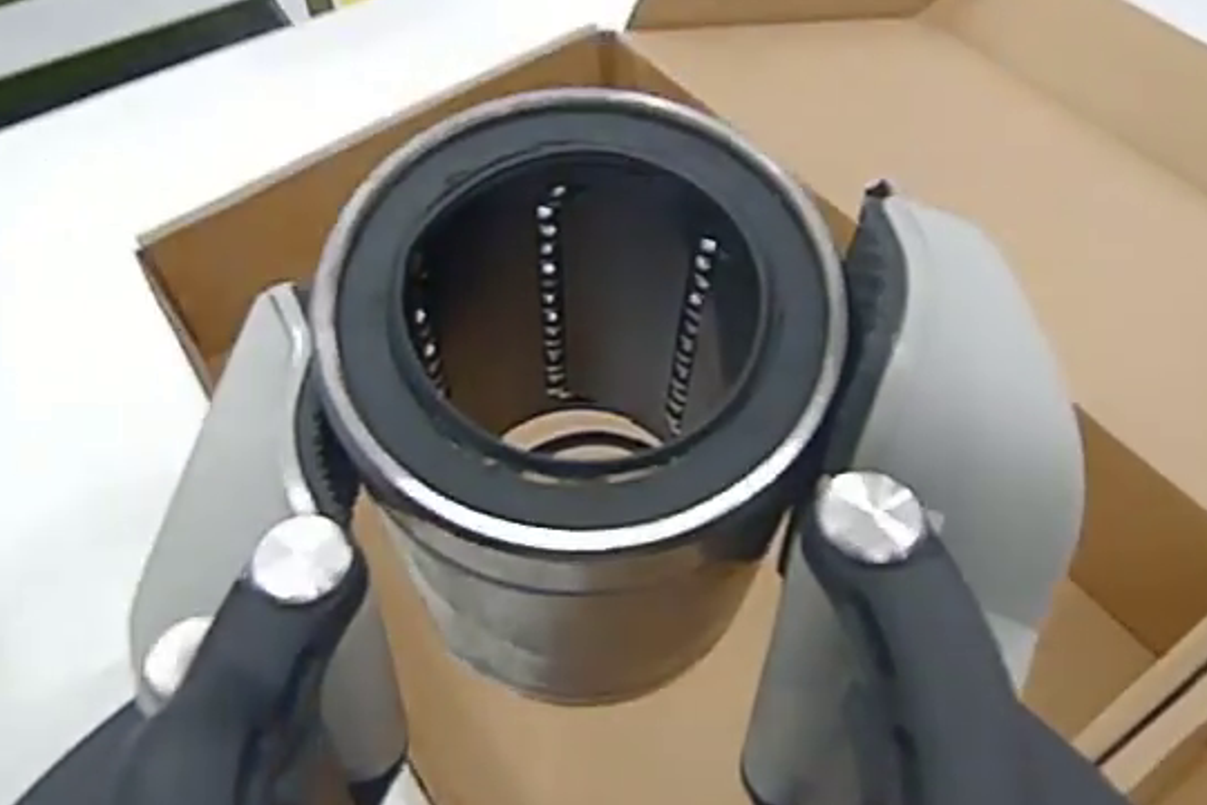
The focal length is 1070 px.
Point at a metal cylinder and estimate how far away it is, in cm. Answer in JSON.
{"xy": [575, 499], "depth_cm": 9.8}
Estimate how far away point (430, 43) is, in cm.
57.3
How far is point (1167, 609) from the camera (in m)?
0.307
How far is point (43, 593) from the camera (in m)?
0.376
